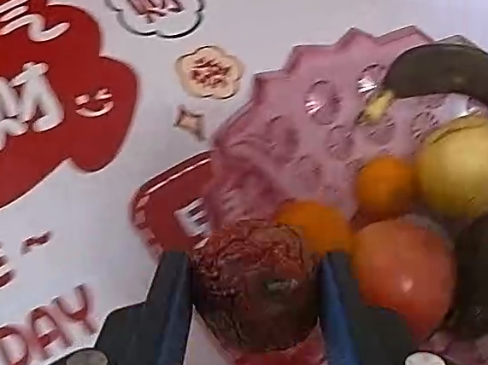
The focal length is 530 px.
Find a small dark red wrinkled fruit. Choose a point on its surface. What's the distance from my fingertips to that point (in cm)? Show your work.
Where the fingertips would meet: at (245, 271), depth: about 13.1 cm
Small dark red wrinkled fruit: at (250, 286), depth: about 10.8 cm
Ahead = object depth - fingertip depth = 10.8 - 13.1 = -2.3 cm
Right of the fingertips: about 0.1 cm
Down from the fingertips: about -0.3 cm
Straight-line distance = sqrt(ahead^2 + right^2 + down^2) = sqrt((-2.3)^2 + 0.1^2 + (-0.3)^2) = 2.3 cm
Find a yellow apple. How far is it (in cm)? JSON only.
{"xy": [467, 165], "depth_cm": 28.7}
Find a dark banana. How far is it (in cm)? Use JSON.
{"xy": [472, 76], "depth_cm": 32.5}
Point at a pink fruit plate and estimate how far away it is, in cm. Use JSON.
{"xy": [300, 101], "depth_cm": 33.4}
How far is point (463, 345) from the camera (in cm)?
28.1
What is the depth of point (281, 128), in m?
0.325
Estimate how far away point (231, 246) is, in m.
0.114
